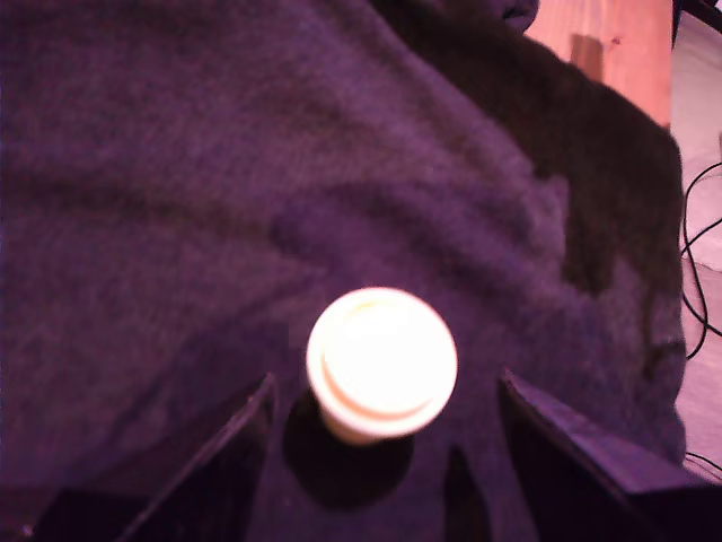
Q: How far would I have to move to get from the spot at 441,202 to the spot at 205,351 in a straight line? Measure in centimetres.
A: 9.8
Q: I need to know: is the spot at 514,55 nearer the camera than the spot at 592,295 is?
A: no
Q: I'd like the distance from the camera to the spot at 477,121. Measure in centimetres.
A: 21.2
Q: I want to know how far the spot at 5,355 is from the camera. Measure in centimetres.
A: 14.4
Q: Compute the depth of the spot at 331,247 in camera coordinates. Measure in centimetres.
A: 17.8
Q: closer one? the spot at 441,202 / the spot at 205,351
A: spot at 205,351
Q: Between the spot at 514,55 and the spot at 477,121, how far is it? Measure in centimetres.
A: 3.6
